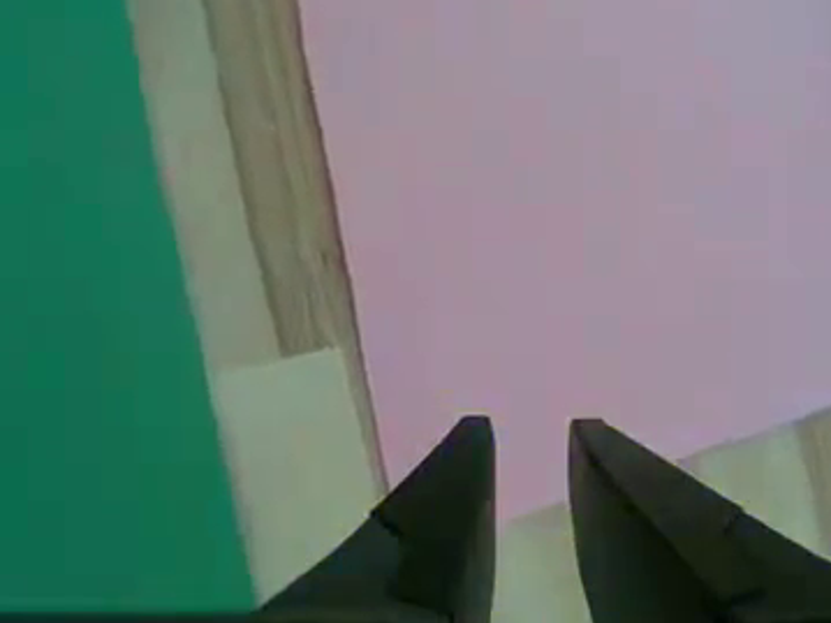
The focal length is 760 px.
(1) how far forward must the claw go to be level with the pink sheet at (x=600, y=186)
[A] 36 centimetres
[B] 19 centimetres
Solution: [B] 19 centimetres
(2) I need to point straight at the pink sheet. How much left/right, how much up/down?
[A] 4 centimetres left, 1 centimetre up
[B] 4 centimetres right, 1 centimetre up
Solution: [B] 4 centimetres right, 1 centimetre up
